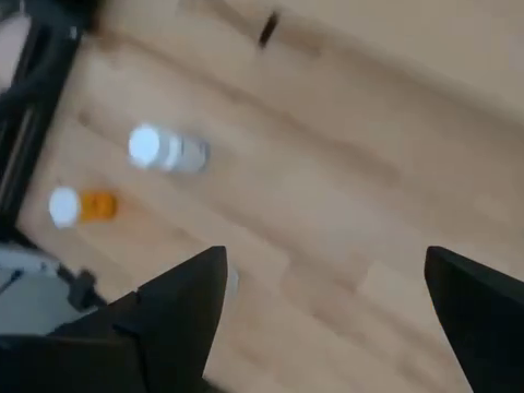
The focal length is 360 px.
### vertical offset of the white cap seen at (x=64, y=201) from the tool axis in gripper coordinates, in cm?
Down 9.6cm.

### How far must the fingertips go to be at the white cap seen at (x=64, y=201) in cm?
Approximately 42.8cm.

